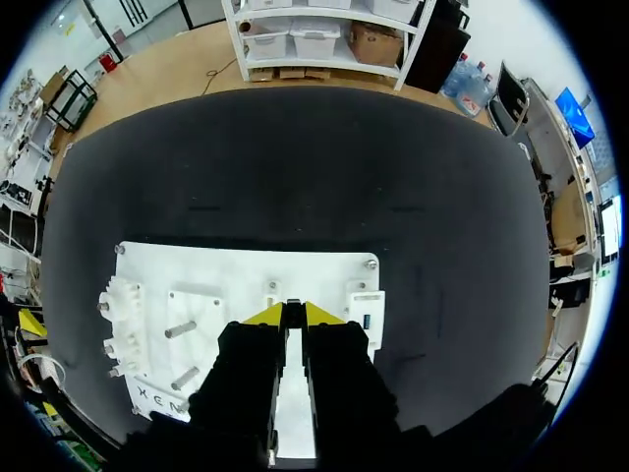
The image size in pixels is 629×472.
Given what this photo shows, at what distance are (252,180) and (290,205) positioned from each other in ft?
0.157

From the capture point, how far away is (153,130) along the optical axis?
0.737 feet

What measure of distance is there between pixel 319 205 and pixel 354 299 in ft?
0.302

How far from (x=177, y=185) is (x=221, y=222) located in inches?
3.08

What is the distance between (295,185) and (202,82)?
1571 millimetres

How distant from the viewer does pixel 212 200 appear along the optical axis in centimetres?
19.8

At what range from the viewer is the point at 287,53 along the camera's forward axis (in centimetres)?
97.1

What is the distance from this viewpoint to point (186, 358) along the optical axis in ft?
0.498

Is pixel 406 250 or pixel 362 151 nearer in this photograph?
pixel 406 250

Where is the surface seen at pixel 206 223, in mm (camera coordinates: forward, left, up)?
(192, 96, 6)

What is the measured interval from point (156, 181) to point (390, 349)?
31.9cm

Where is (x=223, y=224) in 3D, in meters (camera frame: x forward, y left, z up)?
(0.192, 0.077, 0.005)

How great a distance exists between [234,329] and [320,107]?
0.812ft

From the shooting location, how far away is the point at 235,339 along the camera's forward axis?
0.073 meters

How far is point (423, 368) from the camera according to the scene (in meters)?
0.157

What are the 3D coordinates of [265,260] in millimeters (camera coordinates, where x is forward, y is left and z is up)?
(179, 32, -26)

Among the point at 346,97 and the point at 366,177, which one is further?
the point at 346,97

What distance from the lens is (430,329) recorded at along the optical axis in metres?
0.167

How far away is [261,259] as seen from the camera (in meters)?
0.179

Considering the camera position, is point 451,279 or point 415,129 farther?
point 415,129

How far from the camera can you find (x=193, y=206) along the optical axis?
197 mm
